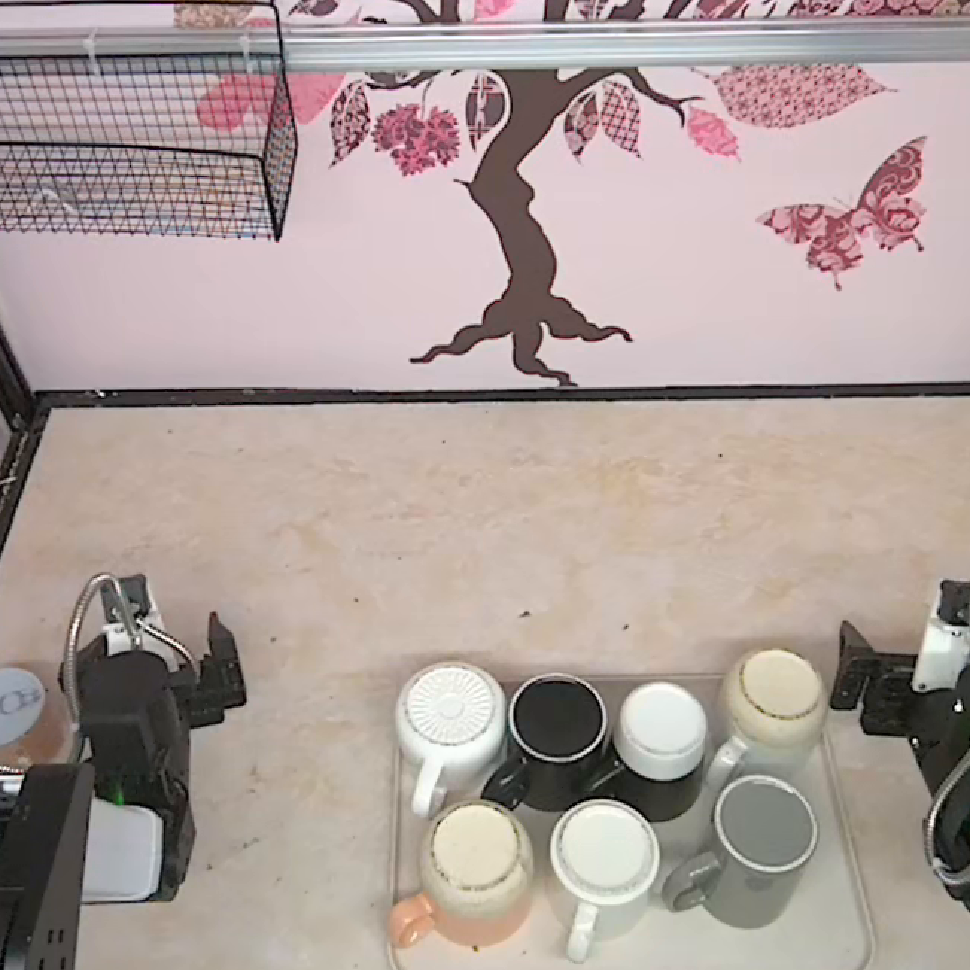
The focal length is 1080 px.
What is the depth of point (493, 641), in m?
1.030
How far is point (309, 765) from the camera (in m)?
0.951
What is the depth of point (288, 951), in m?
0.848
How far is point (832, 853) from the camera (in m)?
0.892
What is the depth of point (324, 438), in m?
1.200
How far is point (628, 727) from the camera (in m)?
0.863
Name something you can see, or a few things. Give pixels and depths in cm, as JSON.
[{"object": "peach orange mug", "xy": [479, 856], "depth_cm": 80.1}, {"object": "white ribbed-bottom mug", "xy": [452, 718], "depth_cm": 87.9}, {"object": "orange tin can", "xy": [18, 714], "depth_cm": 91.8}, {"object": "cream beige mug", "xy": [772, 698], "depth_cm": 88.9}, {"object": "translucent plastic tray", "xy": [823, 933], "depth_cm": 85.5}, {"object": "grey mug", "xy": [766, 830], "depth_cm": 79.2}]
